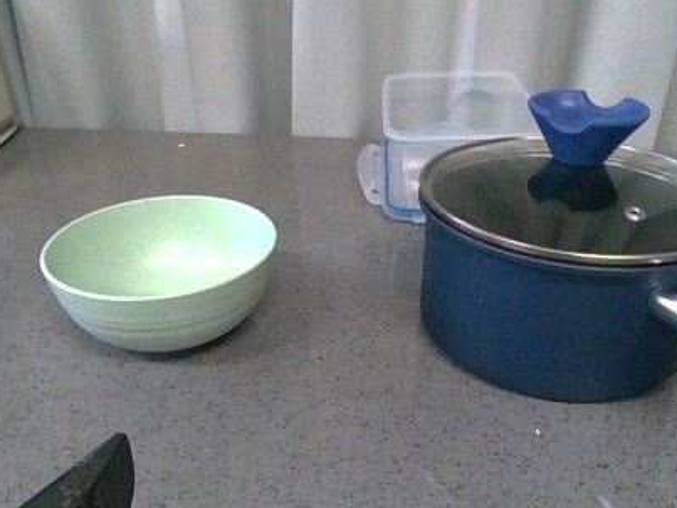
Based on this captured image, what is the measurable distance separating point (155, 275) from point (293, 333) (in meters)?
0.108

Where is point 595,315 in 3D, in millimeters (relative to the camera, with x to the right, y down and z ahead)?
(121, 29, 313)

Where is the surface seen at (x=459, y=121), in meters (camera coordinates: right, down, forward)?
(0.132, -0.143, 0.742)

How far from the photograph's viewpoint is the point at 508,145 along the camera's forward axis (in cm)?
42.7

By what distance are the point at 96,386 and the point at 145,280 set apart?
0.097 m

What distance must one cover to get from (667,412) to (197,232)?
1.004 feet

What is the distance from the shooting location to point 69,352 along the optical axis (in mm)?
389

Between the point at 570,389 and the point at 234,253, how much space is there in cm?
22.7

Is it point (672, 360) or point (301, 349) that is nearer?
point (672, 360)

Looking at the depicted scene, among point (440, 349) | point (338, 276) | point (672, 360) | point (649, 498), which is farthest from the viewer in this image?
point (338, 276)

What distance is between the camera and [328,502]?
28.7 centimetres

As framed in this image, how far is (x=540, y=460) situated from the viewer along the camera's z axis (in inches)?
12.14

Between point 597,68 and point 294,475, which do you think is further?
point 597,68

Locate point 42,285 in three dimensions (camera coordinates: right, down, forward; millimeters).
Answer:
(-204, 22, 460)

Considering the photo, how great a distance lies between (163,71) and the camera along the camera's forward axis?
0.751 m

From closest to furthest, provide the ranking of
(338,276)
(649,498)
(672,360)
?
(649,498) < (672,360) < (338,276)

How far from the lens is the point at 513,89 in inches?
28.09

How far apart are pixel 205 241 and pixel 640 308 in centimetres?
27.5

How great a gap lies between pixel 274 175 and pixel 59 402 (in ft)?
1.165

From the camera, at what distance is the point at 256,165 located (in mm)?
681

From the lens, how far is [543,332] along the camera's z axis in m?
0.326

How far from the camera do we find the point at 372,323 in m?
0.415

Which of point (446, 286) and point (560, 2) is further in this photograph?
point (560, 2)
